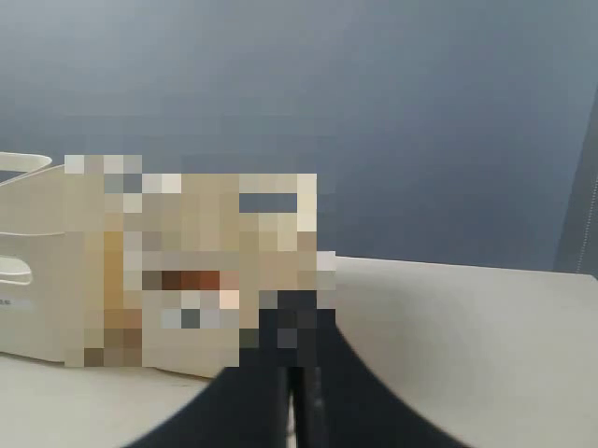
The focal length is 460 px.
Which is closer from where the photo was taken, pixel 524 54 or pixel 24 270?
pixel 24 270

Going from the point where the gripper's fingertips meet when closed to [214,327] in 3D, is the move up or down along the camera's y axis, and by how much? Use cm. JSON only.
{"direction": "down", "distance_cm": 7.8}

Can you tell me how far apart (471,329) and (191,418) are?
1.699 ft

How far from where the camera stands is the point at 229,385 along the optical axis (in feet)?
0.25

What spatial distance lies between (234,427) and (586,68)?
0.97m

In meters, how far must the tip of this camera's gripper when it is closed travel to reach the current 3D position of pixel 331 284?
0.50

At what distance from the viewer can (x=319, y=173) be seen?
0.93 metres

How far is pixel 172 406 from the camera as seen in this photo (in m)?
0.41

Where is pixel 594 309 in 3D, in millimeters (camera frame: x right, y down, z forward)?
(364, 130, 570)

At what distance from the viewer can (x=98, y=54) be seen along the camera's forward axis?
0.89 metres

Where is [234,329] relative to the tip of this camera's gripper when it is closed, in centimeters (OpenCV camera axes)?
(-5.5, 7.9, 28.9)

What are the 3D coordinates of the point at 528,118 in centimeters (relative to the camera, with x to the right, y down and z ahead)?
(43.0, -16.0, 86.6)

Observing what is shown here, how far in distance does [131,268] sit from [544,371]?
409 millimetres

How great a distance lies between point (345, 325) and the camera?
1.734 feet

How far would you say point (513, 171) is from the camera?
0.90 m

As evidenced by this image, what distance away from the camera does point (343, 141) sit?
902 mm

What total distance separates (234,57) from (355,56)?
22.5 cm

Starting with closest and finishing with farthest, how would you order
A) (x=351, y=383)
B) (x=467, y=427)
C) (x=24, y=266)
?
1. (x=351, y=383)
2. (x=467, y=427)
3. (x=24, y=266)

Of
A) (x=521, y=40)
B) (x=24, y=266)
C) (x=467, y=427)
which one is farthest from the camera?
(x=521, y=40)

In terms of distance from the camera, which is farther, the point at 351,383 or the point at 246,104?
the point at 246,104

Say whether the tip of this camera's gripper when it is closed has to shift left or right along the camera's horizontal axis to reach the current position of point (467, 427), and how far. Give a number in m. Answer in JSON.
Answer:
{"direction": "right", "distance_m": 0.143}

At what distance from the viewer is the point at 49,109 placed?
0.93 metres

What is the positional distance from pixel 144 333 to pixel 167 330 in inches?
1.09

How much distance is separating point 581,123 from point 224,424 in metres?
0.98

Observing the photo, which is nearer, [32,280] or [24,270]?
[32,280]

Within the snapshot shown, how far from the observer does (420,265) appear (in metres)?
0.68

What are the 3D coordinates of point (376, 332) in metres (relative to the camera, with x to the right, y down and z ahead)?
(0.087, 0.144, 0.516)
